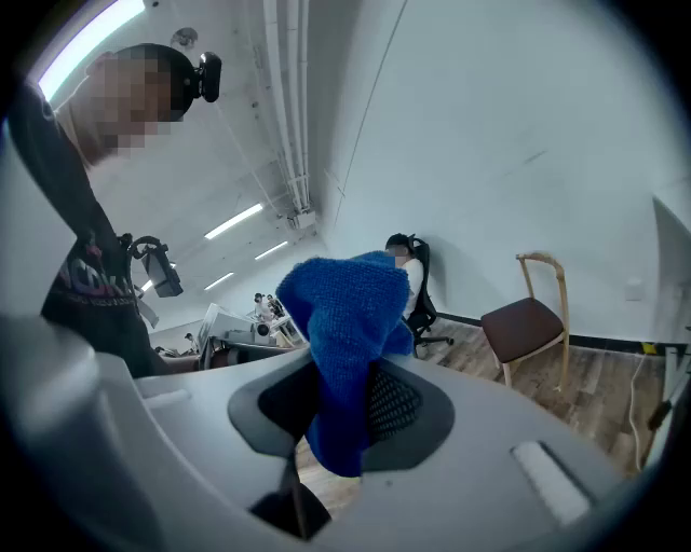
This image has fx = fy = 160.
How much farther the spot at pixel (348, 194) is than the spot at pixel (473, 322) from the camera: 43.2in.
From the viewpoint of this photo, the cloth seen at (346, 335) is 3.0in away.
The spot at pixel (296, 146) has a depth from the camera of 70.7in.
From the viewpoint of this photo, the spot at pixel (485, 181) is 26.9in away.
